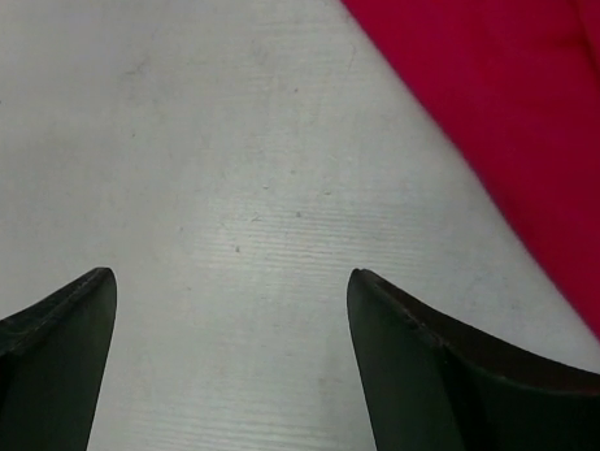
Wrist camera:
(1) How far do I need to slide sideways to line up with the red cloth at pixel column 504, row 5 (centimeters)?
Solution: 14.7 cm right.
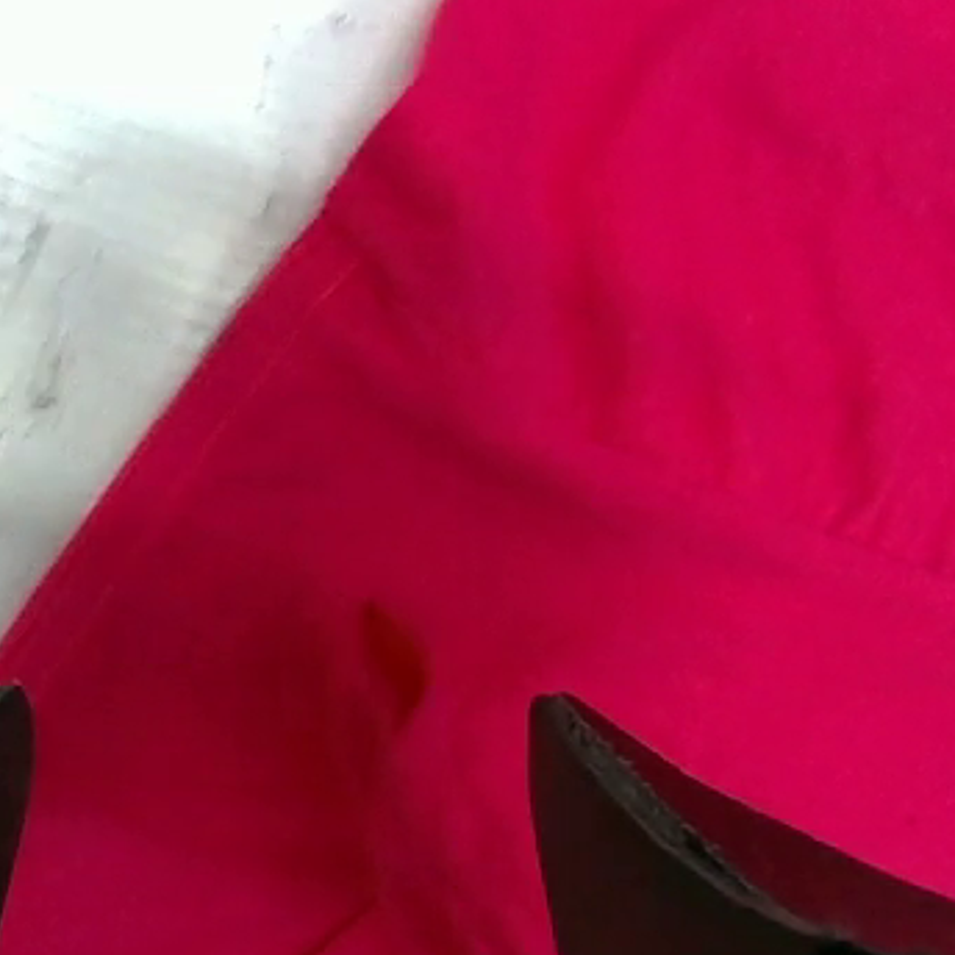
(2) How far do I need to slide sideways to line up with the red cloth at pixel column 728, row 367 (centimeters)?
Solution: 7.4 cm right.
